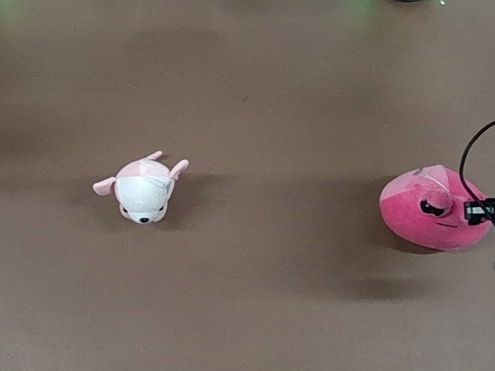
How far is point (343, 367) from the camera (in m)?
0.998
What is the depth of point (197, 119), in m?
1.181
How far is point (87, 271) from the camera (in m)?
1.072
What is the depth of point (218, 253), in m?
1.076
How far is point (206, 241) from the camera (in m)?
1.084
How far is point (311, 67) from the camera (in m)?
1.216
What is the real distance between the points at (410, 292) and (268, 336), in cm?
28.1
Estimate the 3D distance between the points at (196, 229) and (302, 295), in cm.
23.7
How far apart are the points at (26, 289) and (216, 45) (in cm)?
65.7
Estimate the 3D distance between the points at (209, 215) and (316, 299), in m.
0.258
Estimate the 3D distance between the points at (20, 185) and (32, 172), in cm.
3.5
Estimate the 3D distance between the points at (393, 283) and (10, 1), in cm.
103.3
